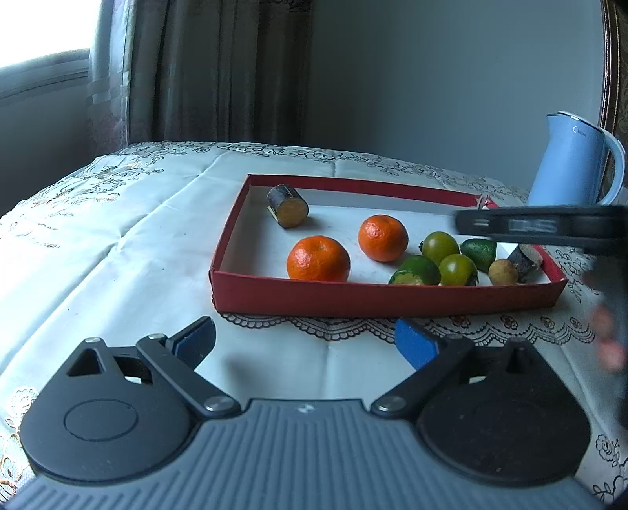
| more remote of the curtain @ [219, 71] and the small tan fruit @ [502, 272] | the curtain |
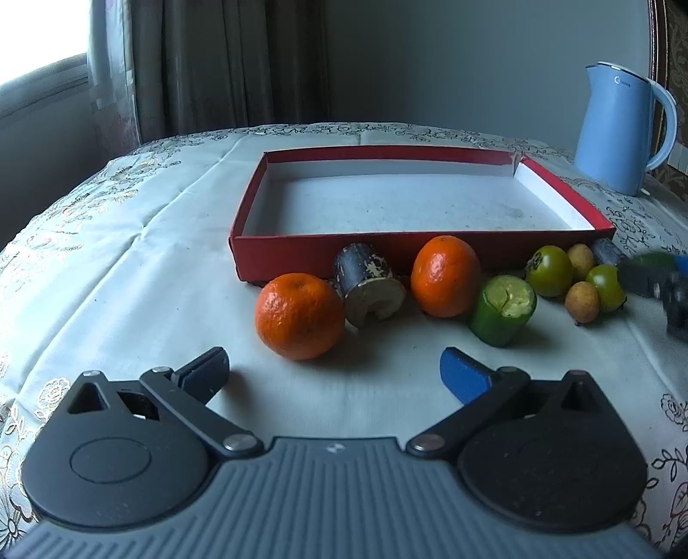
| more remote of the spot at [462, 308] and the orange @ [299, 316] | the spot at [462, 308] |
